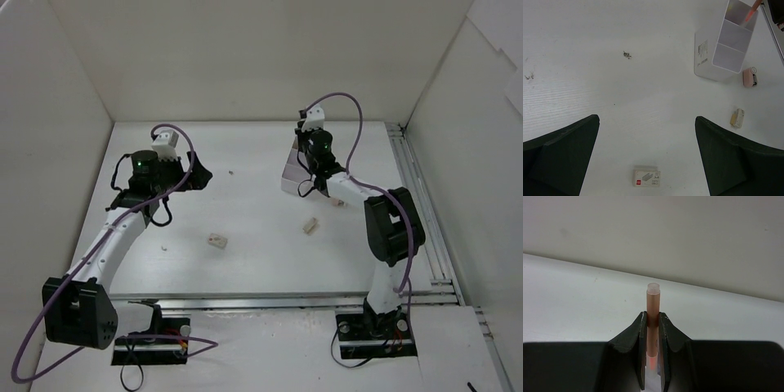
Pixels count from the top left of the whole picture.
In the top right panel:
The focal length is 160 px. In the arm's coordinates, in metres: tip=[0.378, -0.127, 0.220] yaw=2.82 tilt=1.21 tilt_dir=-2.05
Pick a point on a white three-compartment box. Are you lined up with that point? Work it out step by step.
White three-compartment box: pixel (704, 52)
Where the gripper would land if lowered straight down: (611, 134)
Error right in the picture ≈ 0.208 m
Error up in the picture ≈ 0.211 m
Picture right, in the arm's axes = (cos(yaw), sin(yaw)) = (cos(2.82), sin(2.82)) = (-0.949, 0.316)
Picture up, in the arm's axes = (-sin(yaw), cos(yaw)) = (-0.316, -0.949)
Move = error right * picture right + error up * picture up = 0.208 * (-0.949, 0.316) + 0.211 * (-0.316, -0.949) = (-0.264, -0.135) m
Goal = tip + move = (0.378, -0.127) + (-0.264, -0.135) = (0.114, -0.262) m
Length of the move = sqrt((-0.264)^2 + (-0.135)^2) = 0.297 m
Lined up (within 0.02 m)? 0.297 >= 0.02, so no
